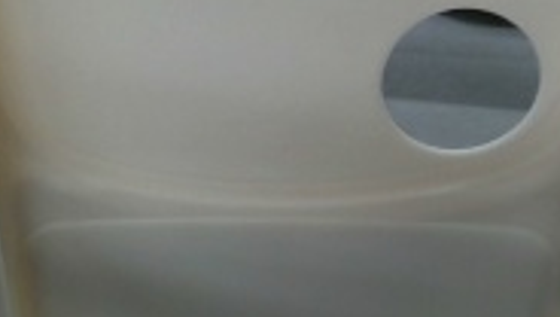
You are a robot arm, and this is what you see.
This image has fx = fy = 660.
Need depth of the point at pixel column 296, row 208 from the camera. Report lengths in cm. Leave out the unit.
7.6

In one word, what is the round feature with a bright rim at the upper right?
Hole

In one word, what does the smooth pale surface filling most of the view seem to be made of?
Plastic

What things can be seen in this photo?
A smooth pale panel with curved ridges and a round hole, with grey surfaces showing through the hole.

